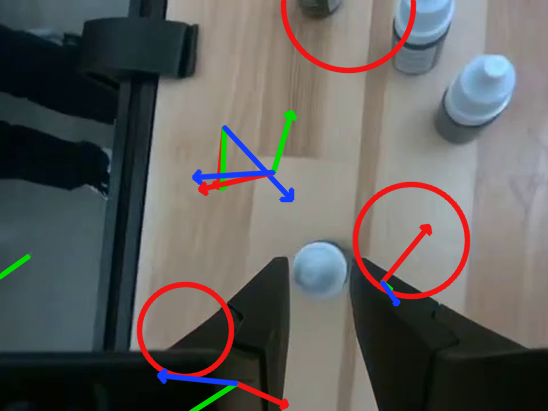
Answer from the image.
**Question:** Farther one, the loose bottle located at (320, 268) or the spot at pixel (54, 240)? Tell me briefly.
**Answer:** The spot at pixel (54, 240) lies farther out.

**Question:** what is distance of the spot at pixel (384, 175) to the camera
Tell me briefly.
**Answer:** Maybe 5.8 inches.

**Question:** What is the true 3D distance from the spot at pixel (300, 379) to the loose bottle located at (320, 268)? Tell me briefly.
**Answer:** That's roughly 2.1 inches.

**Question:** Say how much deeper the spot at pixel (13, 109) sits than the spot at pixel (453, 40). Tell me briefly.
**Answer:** Depth difference is 44.0 inches.

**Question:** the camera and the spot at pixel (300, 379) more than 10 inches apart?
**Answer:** No.

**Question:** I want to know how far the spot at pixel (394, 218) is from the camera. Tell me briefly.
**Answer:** 5.7 inches, roughly.

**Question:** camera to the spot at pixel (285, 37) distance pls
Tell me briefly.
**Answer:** The camera is 6.4 inches from the spot at pixel (285, 37).

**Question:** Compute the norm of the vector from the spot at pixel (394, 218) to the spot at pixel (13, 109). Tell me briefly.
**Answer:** That's roughly 58.5 inches.

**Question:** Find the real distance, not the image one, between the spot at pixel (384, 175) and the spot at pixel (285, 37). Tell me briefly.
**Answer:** It's about 2.9 inches.

